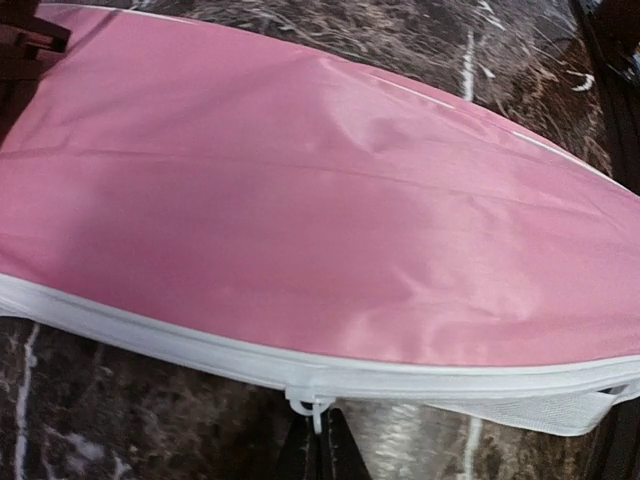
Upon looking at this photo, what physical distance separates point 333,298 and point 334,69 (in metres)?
0.105

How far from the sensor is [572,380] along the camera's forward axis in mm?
101

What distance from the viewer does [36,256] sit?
97 millimetres

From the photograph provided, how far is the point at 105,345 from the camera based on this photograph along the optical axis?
0.336 feet

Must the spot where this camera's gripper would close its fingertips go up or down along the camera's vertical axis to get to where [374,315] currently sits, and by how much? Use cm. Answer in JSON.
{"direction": "up", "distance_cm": 3.1}

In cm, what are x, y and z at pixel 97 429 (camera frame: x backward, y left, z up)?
(-9.1, 7.5, -6.6)

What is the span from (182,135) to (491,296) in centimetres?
13.0

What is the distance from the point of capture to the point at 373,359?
9.9cm

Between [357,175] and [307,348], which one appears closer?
[307,348]

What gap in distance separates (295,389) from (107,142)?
0.377ft

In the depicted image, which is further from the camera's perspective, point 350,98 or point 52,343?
point 350,98

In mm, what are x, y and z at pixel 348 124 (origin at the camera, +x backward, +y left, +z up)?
(-132, -15, 47)

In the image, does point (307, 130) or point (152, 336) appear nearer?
point (152, 336)

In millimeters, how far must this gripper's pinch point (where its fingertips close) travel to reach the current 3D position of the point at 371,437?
22

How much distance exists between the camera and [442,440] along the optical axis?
3.94 inches

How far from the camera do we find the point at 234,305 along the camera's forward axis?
10.1cm

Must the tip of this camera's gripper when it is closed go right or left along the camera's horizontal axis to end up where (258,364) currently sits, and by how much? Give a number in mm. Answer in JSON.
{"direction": "left", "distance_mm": 18}

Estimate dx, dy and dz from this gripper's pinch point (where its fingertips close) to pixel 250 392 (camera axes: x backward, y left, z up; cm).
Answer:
(-1.0, 2.2, 0.5)

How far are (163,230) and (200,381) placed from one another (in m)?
0.051

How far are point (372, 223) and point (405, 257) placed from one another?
16mm

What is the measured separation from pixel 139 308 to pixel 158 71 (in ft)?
0.351

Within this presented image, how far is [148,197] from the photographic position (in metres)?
0.110

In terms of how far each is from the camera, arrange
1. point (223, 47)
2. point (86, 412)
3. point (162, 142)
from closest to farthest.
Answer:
point (86, 412) < point (162, 142) < point (223, 47)

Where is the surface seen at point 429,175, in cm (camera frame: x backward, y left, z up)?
(-12.8, -4.6, 2.6)

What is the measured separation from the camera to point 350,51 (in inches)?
6.46

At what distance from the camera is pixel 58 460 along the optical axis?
0.084m

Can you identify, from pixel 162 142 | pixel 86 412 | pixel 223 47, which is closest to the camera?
pixel 86 412
